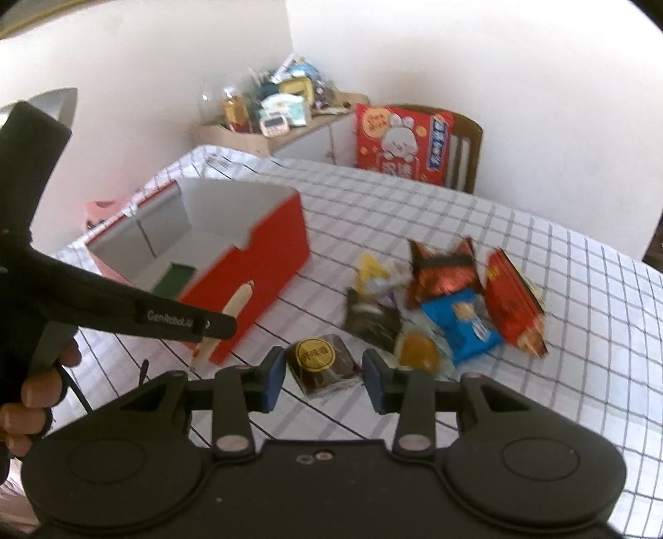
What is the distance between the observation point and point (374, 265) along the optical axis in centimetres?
34.4

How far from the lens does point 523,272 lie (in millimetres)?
362

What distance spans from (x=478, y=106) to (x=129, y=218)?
107.8cm

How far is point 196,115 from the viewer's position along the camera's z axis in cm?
83.7

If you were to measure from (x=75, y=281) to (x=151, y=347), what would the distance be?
0.294m

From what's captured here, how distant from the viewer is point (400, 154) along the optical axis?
0.985 meters

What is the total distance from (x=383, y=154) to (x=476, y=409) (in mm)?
1078

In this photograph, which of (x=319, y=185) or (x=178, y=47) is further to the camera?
(x=178, y=47)

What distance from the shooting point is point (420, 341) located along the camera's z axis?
28.2cm

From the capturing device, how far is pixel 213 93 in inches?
29.80

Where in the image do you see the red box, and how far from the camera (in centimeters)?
(265, 265), 34.8 centimeters

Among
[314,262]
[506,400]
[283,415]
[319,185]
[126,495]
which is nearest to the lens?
[126,495]

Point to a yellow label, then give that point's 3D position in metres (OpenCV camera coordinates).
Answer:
(321,365), at (-0.002, 0.036, 0.131)

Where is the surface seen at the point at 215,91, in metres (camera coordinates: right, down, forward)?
(-0.331, -0.577, 0.759)

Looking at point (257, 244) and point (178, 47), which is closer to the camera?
point (257, 244)

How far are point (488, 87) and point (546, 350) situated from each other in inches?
37.48

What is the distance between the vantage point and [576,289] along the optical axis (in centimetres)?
32.6

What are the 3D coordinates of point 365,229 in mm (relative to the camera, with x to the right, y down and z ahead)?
(62, -81, 470)

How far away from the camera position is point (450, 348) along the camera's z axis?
297 millimetres
